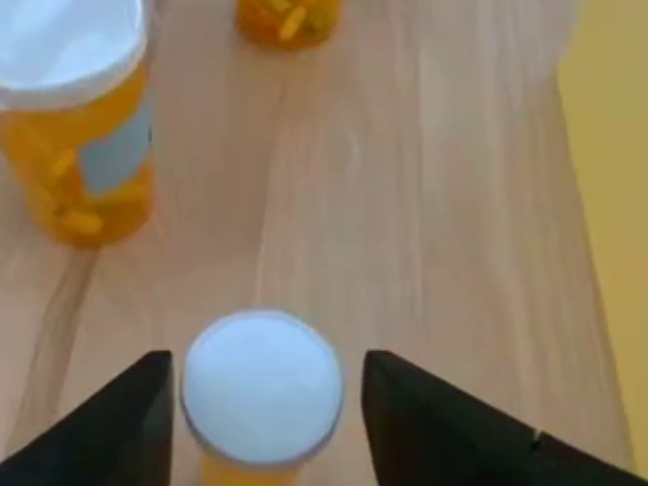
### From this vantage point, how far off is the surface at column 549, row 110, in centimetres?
The surface at column 549, row 110 sits about 23.3 cm away.

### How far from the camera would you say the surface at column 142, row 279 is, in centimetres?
The camera is 17.8 cm from the surface at column 142, row 279.

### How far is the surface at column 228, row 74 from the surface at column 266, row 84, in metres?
Estimated: 0.014 m.

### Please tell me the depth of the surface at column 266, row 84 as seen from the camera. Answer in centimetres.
Maybe 22.6 cm.

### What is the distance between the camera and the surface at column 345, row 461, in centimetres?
It's 15.9 cm away.

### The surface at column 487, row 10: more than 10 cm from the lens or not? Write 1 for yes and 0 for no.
1

